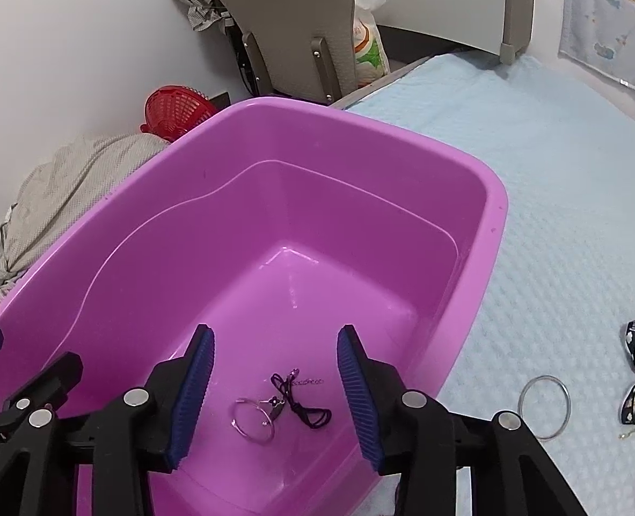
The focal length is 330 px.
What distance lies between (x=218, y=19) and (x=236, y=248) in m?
0.921

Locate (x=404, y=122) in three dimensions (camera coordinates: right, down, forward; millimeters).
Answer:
(162, -242, 545)

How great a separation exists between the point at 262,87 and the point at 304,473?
1.007m

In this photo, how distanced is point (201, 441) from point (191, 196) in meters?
0.235

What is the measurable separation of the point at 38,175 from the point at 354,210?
3.256 feet

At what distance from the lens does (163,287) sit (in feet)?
0.953

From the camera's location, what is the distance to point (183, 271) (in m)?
0.303

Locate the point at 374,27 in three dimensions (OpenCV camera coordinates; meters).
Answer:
(0.164, -0.579, 0.679)

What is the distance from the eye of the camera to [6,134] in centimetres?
63.0

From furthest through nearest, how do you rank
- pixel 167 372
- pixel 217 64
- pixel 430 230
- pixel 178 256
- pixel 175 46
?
pixel 217 64, pixel 175 46, pixel 178 256, pixel 430 230, pixel 167 372

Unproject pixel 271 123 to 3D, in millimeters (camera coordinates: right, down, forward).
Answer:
(-40, -125, 286)

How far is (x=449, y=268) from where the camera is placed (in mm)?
251

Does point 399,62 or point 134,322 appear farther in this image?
point 399,62

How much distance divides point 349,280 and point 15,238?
0.881m

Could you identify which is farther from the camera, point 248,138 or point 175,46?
point 175,46

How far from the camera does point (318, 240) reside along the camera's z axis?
36.9 centimetres

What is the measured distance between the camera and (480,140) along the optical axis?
509 millimetres

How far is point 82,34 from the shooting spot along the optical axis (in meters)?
0.665

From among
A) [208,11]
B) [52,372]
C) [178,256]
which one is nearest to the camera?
[52,372]

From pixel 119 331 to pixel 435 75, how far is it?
0.803 metres

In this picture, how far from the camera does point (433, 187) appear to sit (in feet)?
0.763

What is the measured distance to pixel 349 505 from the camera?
9.7 centimetres
